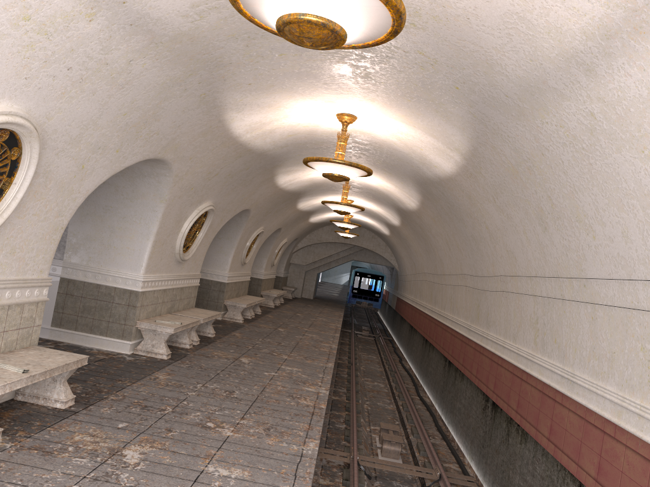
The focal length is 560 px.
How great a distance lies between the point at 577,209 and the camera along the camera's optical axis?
517 cm

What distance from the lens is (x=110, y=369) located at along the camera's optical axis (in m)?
7.52

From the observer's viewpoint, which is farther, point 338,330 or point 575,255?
point 338,330

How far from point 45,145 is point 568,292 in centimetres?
532

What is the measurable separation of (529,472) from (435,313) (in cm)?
836

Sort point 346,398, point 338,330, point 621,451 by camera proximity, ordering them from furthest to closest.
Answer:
point 338,330, point 346,398, point 621,451

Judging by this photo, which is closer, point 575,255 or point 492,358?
point 575,255

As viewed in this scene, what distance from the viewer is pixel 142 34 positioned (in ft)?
15.1

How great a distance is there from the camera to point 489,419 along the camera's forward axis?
8826mm

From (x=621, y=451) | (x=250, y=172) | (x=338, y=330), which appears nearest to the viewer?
(x=621, y=451)

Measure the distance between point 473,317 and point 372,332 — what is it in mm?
18967

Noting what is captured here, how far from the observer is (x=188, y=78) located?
5.75m

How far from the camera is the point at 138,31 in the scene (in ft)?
14.9

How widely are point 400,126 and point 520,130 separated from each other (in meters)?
2.64

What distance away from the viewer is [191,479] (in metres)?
4.49

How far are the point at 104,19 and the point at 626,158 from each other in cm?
394

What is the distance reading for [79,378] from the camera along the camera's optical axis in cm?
683

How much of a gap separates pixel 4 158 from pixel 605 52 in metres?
4.71

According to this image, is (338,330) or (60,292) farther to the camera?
(338,330)

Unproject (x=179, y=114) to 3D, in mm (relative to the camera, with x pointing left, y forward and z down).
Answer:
(1665, 6462, -1483)

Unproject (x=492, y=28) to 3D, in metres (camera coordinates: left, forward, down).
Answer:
(-1.23, 4.13, -1.58)

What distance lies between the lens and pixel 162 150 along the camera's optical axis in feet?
23.1

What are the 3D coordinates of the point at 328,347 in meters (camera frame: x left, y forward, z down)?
(-0.08, 13.00, 2.41)
